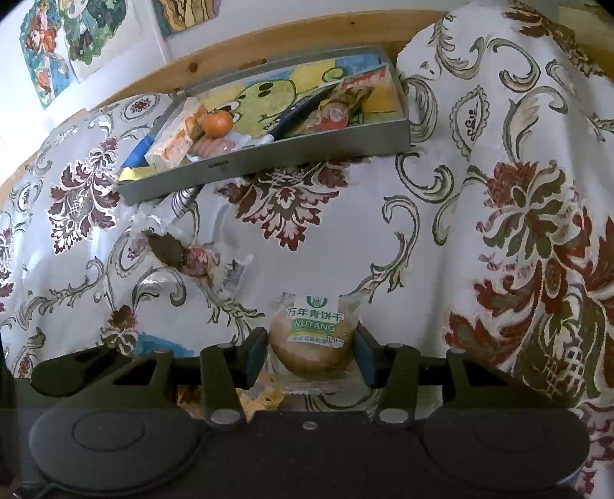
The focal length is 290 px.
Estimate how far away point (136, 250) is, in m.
0.282
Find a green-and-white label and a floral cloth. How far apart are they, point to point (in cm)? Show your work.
Green-and-white label: pixel (314, 316), depth ≈ 13.9 cm
Floral cloth: pixel (476, 240), depth ≈ 15.2 cm
Offset in the image plane ≈ 10.5 cm
Depth offset = 15.2 − 13.9 = 1.3 cm
Distance = √(offset in the image plane² + depth offset²) = √(10.5² + 1.3²) = 10.6 cm
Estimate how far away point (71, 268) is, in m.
0.294
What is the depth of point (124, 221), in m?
0.342
